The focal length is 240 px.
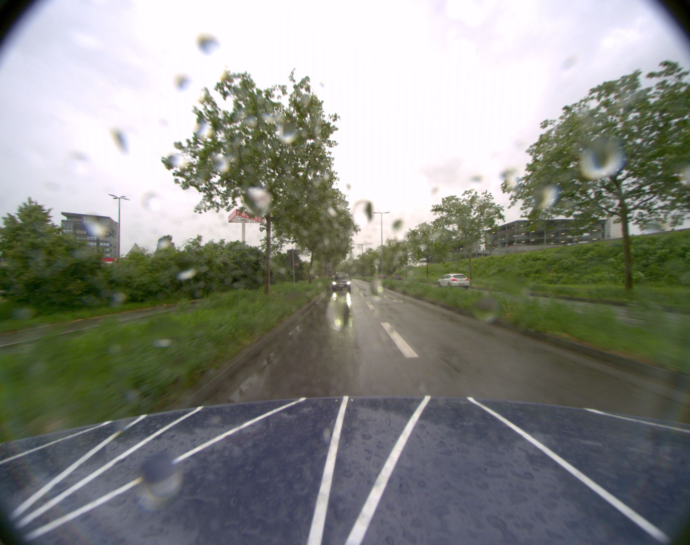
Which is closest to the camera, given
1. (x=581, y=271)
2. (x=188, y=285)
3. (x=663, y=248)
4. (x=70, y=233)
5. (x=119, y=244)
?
(x=188, y=285)

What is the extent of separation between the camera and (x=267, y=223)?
1193 cm

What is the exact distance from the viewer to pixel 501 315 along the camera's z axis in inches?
279

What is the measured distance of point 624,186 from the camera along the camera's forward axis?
13.0m

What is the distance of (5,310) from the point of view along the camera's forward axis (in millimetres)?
7961

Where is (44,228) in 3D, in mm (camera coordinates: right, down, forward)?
(-17836, -2722, 14313)

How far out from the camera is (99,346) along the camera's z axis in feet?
14.2

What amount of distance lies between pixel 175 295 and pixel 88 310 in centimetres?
423

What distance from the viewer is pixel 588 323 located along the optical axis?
5185 mm

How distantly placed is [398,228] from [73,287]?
182 ft

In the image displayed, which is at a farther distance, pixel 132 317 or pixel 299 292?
pixel 299 292

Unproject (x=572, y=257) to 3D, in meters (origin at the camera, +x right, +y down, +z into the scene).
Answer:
(29.87, -2.27, 32.00)

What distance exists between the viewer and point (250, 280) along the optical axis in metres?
24.7

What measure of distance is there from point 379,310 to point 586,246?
36130 mm

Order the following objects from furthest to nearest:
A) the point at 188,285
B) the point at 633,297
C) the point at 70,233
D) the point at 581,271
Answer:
the point at 581,271, the point at 70,233, the point at 188,285, the point at 633,297

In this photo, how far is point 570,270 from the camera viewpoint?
30.2 metres

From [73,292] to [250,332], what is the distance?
9.60 m

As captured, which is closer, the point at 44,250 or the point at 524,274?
the point at 44,250

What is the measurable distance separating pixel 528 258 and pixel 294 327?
45.3 meters

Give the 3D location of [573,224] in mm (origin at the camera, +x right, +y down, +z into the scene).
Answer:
(14105, -3159, 15020)

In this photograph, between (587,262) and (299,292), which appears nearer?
(299,292)

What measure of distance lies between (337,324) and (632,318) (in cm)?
698

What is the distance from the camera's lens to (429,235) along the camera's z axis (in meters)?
42.6
